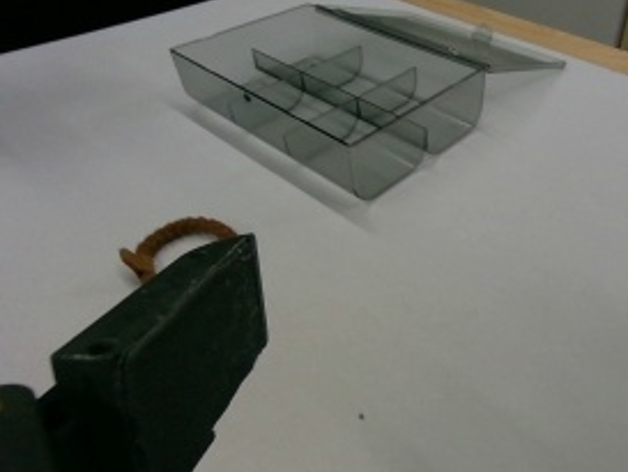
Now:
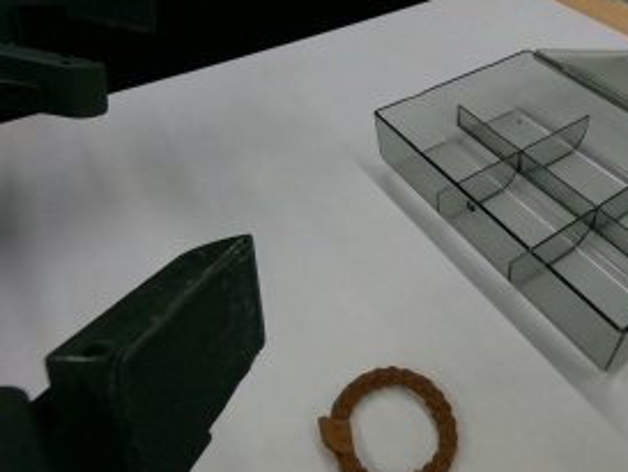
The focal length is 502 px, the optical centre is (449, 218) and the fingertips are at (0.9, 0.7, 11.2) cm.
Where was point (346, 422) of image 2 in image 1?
[150, 258]
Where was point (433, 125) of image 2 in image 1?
[234, 68]
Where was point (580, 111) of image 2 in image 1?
[354, 44]
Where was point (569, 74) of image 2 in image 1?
[341, 16]
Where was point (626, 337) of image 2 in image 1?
[355, 152]
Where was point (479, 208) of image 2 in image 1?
[253, 96]
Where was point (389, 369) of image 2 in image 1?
[189, 219]
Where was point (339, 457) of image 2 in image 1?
[140, 275]
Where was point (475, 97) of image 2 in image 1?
[268, 43]
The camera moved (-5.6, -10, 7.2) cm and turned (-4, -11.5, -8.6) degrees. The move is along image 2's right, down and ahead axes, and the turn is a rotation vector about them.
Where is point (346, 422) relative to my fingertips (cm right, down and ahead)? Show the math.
In image 1: (150, 258)
Lens distortion: small
Corrected for the turn = (150, 258) rotated by (4, 11.5, 8.6) degrees = (273, 187)
Disparity in y = 187 - 422 = -235 px
Pixels from centre = 187 - 218 = -31 px
Depth = (focal length × move down - pixels from centre × move ahead) / disparity = (502 × (-10) - (-31) × 7.2) / (-235) = (-5020 - (-223.2)) / (-235) = -4796.8 / (-235) = 20.4 cm
Right of the camera = (x - centre x) × depth / focal length = (346 - 449) × 20.4 / 502 = -4.2 cm
Down from the camera = (y - centre y) × depth / focal length = (422 - 218) × 20.4 / 502 = 8.3 cm
From the fingertips = (right, down, depth) - fingertips = (-4.2, 8.3, 20.4) - (0.9, 0.7, 11.2) = (-5.1, 7.6, 9.2) cm
Would the fingertips close on that exact spot? no
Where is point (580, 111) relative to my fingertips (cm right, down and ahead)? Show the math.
In image 1: (354, 44)
Lens distortion: small
Corrected for the turn = (354, 44) rotated by (4, 11.5, 8.6) degrees = (484, 1)
Disparity in y = 1 - 111 = -110 px
Pixels from centre = 1 - 218 = -217 px
Depth = (focal length × move down - pixels from centre × move ahead) / disparity = (502 × (-10) - (-217) × 7.2) / (-110) = (-5020 - (-1562.4)) / (-110) = -3457.6 / (-110) = 31.4 cm
Right of the camera = (x - centre x) × depth / focal length = (580 - 449) × 31.4 / 502 = 8.2 cm
Down from the camera = (y - centre y) × depth / focal length = (111 - 218) × 31.4 / 502 = -6.7 cm
From the fingertips = (right, down, depth) - fingertips = (8.2, -6.7, 31.4) - (0.9, 0.7, 11.2) = (7.3, -7.4, 20.2) cm
Would the fingertips close on that exact spot? no
